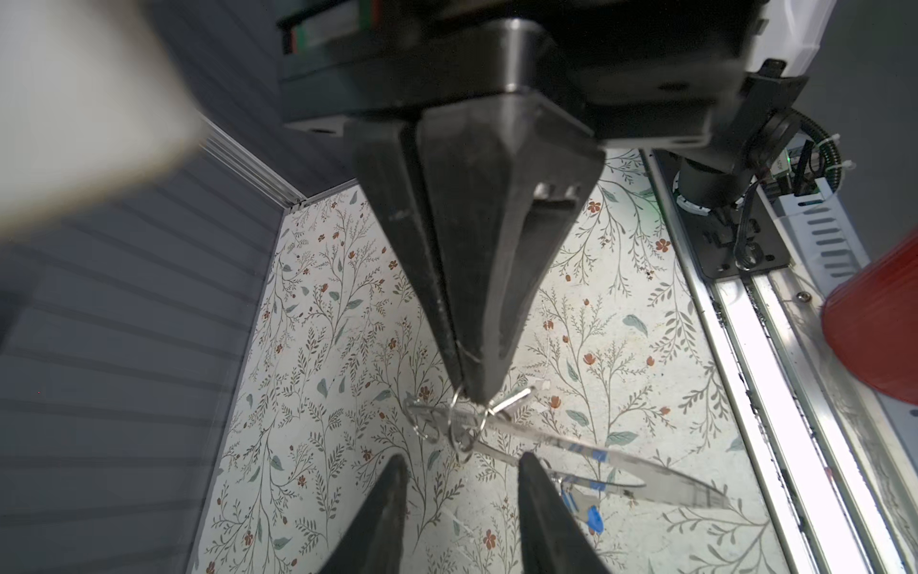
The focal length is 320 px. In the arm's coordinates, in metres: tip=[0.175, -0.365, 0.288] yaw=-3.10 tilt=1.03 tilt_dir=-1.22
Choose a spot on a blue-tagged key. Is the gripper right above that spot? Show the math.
Blue-tagged key: at (593, 517)
Where the gripper would land: (586, 471)
Error right in the image: about 0.001 m
Error up in the image: about -0.035 m
Image right, in the arm's axes = (cos(yaw), sin(yaw)) = (cos(-3.10), sin(-3.10)) = (-0.999, -0.042)
Image up, in the arm's axes = (-sin(yaw), cos(yaw)) = (0.042, -0.999)
Move = error right * image right + error up * image up = 0.001 * (-0.999, -0.042) + (-0.035) * (0.042, -0.999) = (-0.002, 0.035) m
Target = tip + move = (0.175, -0.365) + (-0.002, 0.035) = (0.173, -0.330) m
Distance to move = sqrt((-0.002)^2 + 0.035^2) = 0.035 m
Lined up (within 0.02 m)? 0.035 >= 0.02, so no
